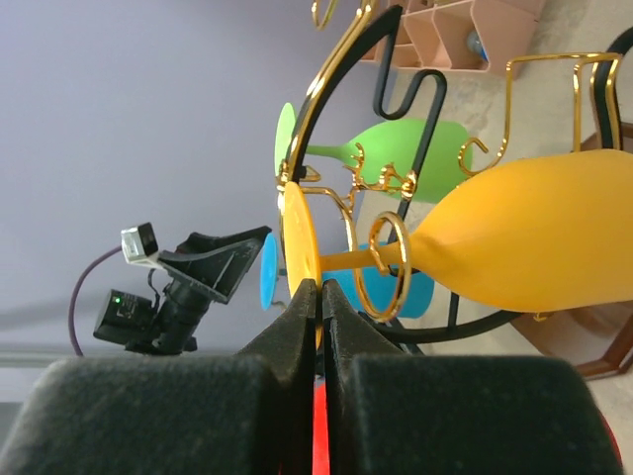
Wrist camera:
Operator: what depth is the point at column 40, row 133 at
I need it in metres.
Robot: 0.670 metres
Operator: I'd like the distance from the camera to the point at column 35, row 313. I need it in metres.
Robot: 0.788 metres
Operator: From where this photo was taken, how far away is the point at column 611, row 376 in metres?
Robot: 0.318 metres
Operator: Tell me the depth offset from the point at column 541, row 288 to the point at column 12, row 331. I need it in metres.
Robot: 0.620 metres
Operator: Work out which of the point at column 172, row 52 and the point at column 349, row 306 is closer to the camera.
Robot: the point at column 349, row 306
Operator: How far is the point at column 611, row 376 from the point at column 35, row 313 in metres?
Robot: 0.956 metres
